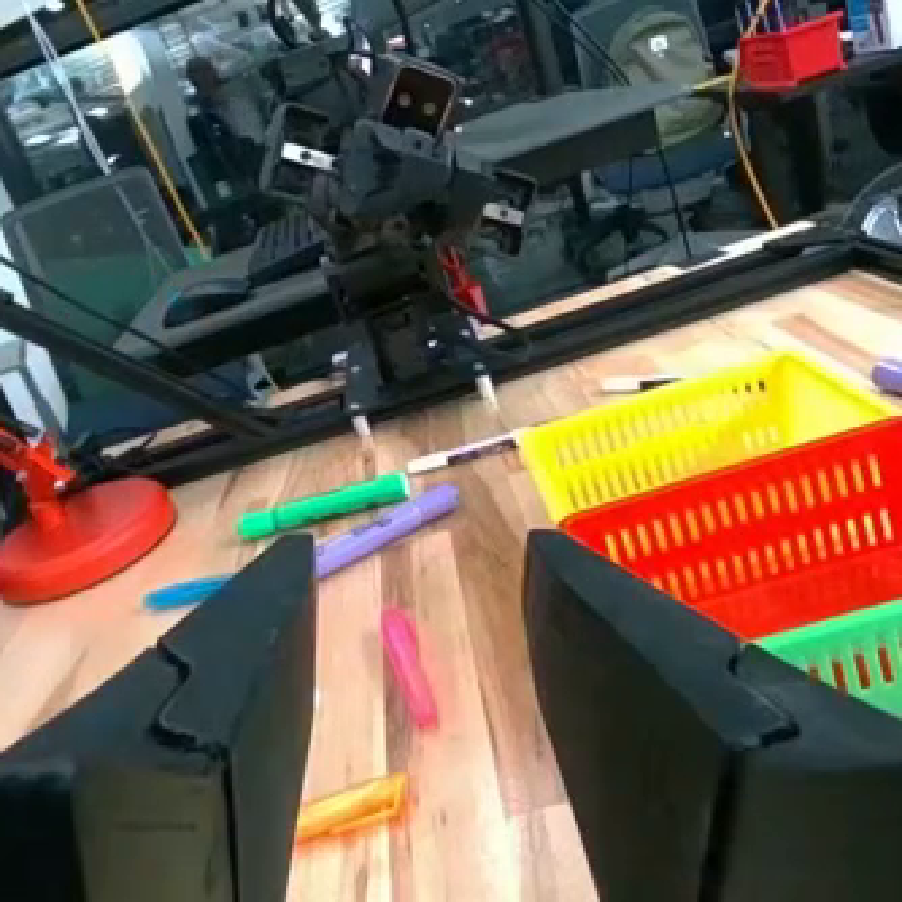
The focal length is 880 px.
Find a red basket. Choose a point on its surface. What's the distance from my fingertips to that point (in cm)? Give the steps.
Where the fingertips would meet: pixel (428, 564), depth ≈ 10.9 cm
Red basket: pixel (789, 55), depth ≈ 220.5 cm
Ahead = object depth − fingertip depth = 220.5 − 10.9 = 209.6 cm
Right of the fingertips ≈ 112.3 cm
Down from the fingertips ≈ -93.3 cm
Distance = √(ahead² + right² + down²) = √(209.6² + 112.3² + (-93.3)²) = 255.4 cm
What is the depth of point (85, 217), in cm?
273.6
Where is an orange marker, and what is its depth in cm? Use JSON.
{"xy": [363, 806], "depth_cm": 33.6}
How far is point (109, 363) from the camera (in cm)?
73.5
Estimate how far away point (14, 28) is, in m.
3.51
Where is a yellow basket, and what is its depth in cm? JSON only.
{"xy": [771, 403], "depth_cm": 46.5}
